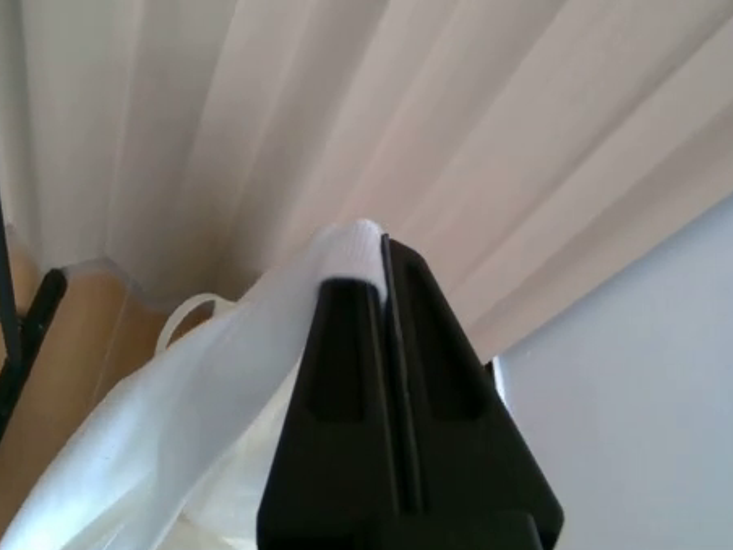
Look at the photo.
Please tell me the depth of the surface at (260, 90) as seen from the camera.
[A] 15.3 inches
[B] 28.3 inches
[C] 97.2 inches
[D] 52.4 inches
[B]
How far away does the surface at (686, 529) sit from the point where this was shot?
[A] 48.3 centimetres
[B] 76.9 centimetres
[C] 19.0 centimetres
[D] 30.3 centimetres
[B]
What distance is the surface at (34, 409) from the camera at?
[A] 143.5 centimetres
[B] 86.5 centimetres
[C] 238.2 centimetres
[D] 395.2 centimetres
[B]
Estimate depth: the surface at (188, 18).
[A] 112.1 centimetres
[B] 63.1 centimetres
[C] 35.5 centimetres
[B]
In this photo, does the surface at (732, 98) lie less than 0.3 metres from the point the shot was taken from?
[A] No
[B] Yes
[A]
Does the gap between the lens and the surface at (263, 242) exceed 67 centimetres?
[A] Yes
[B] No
[A]
